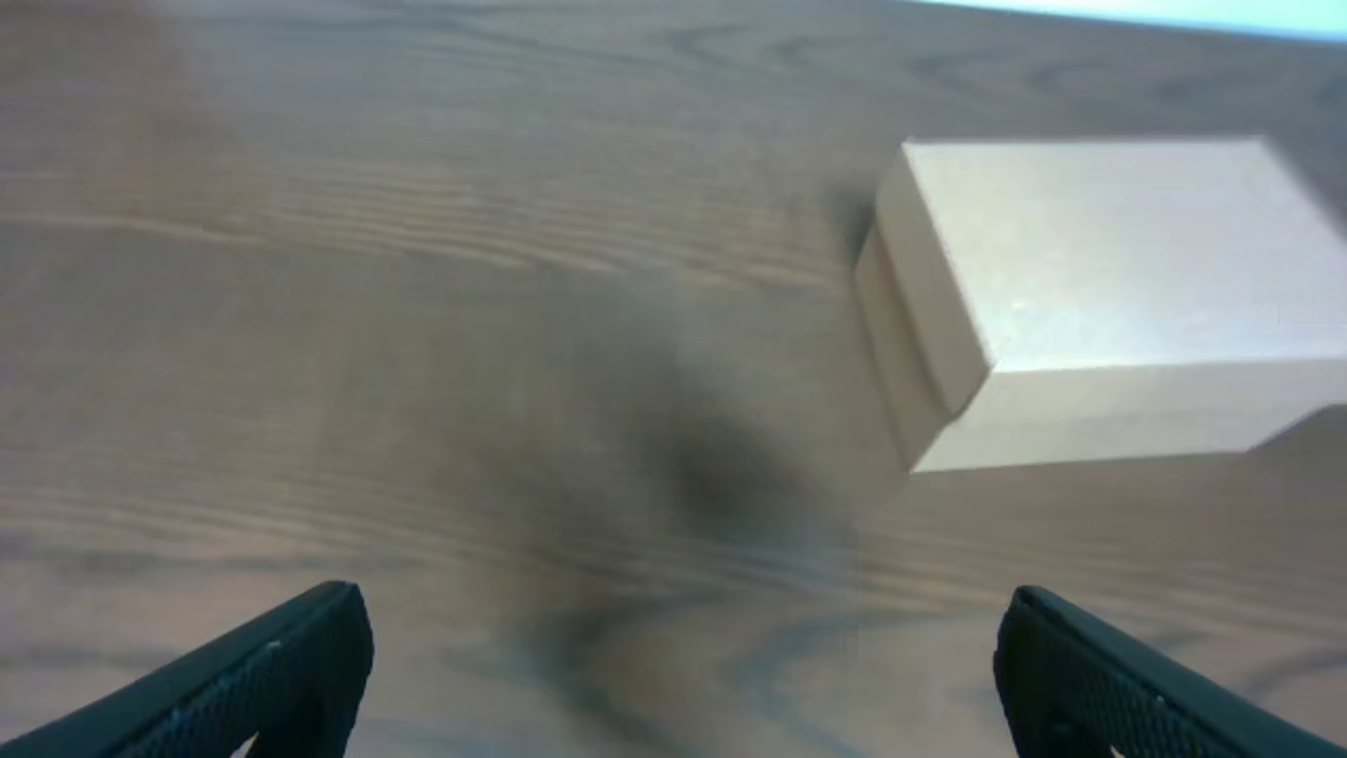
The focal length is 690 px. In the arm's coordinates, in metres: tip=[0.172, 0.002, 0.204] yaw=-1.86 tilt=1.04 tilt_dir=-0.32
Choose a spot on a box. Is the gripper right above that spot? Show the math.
Box: at (1101, 281)
Going straight down, the gripper lands at: (646, 755)
Gap right in the picture ≈ 0.186 m
Gap up in the picture ≈ 0.169 m
Picture right, in the arm's axes = (cos(yaw), sin(yaw)) = (cos(-1.86), sin(-1.86)) = (-0.285, -0.958)
Picture up, in the arm's axes = (-sin(yaw), cos(yaw)) = (0.958, -0.285)
Move = gap right × picture right + gap up × picture up = 0.186 × (-0.285, -0.958) + 0.169 × (0.958, -0.285) = (0.109, -0.226) m
Goal = tip + move = (0.172, 0.002) + (0.109, -0.226) = (0.281, -0.224) m
Length of the move = √(0.109² + (-0.226)²) = 0.251 m
Lined up (within 0.02 m)? 0.251 ≥ 0.02, so no
